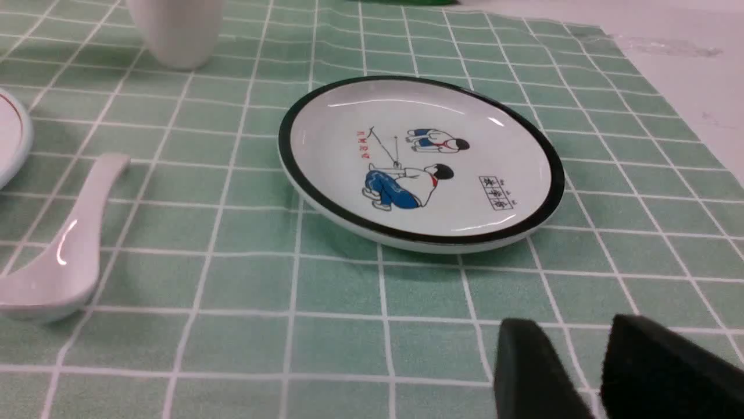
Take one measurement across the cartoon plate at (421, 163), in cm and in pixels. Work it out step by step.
Actual span ~ 19.0 cm
Opposite edges: (277, 139), (563, 191)
Span in pixels = sqrt((563 - 277)**2 + (191 - 139)**2) = 291 px
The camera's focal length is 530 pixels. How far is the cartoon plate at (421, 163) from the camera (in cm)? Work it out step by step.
Depth = focal length * actual span / span in pixels = 530 * 19.0 / 291 = 34.6 cm
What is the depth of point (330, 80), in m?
0.454
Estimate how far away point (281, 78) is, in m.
0.448
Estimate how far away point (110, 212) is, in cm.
31.1
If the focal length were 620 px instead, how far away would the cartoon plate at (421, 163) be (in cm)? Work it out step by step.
Depth = focal length * actual span / span in pixels = 620 * 19.0 / 291 = 40.5 cm
